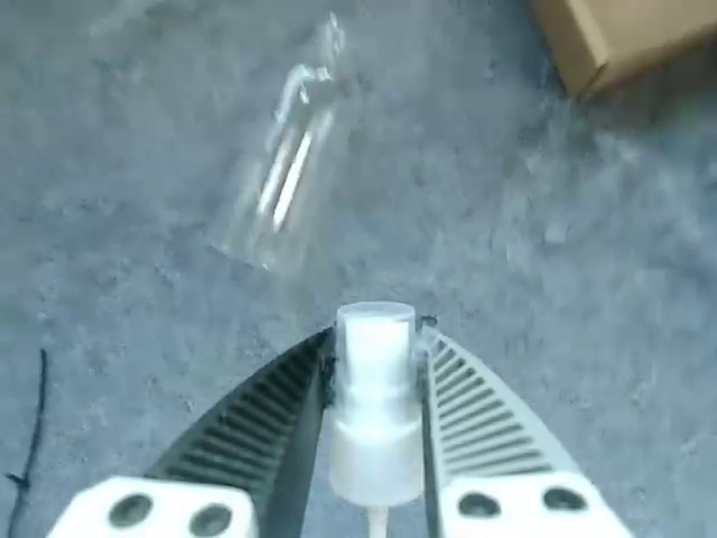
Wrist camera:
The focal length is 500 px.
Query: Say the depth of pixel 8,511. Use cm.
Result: 27.7
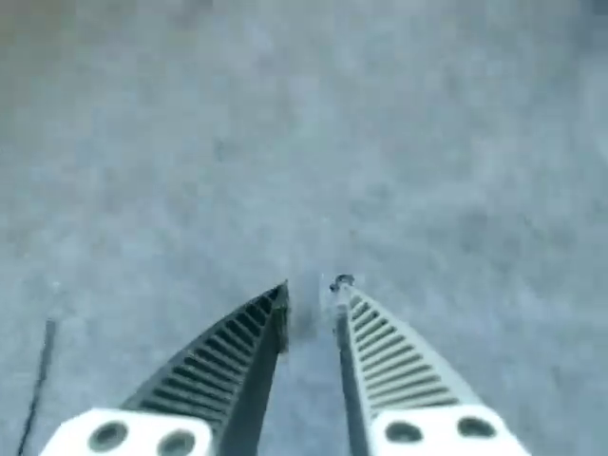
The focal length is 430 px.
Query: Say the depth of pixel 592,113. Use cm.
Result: 13.2
